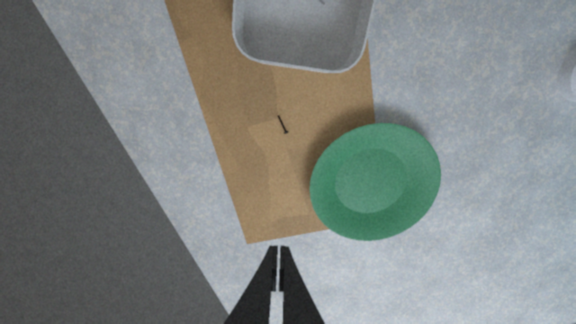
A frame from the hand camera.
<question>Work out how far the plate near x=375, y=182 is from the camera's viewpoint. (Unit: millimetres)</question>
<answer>396 millimetres</answer>
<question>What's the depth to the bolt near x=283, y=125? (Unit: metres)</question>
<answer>0.361 metres</answer>
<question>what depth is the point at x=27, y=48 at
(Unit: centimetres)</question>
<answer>107.7 centimetres</answer>
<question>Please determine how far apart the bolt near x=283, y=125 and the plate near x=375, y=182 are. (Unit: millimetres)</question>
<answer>179 millimetres</answer>
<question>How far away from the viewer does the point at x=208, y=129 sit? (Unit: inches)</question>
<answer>14.5 inches</answer>
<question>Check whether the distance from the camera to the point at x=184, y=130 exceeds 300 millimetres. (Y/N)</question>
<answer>Y</answer>
